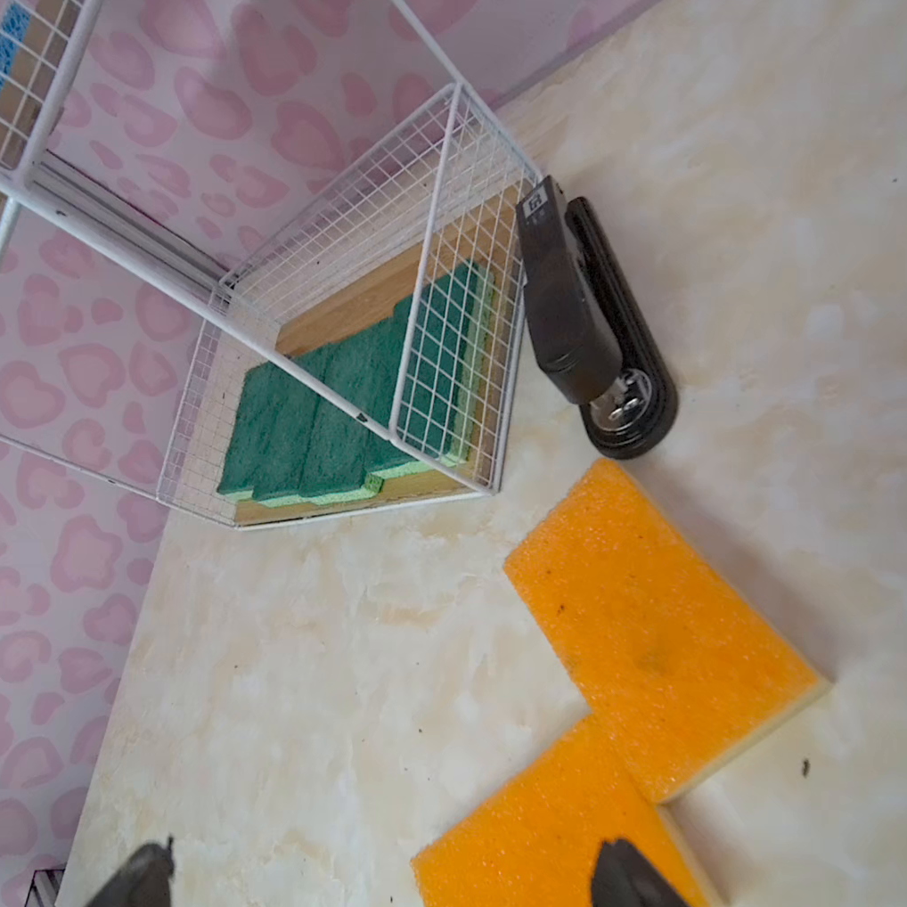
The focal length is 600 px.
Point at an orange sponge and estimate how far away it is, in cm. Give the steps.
Position in the image: (682, 667)
Endpoints: (534, 529), (741, 745)
Span in pixels = √((741 − 534)² + (745 − 529)²) = 299 px
Actual span ≈ 11.5 cm
Distance from the camera = focal length × actual span ÷ span in pixels = 600 × 11.5 ÷ 299 = 23.1 cm
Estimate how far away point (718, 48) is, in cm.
30.3
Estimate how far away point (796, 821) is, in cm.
19.6
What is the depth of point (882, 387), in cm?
21.0
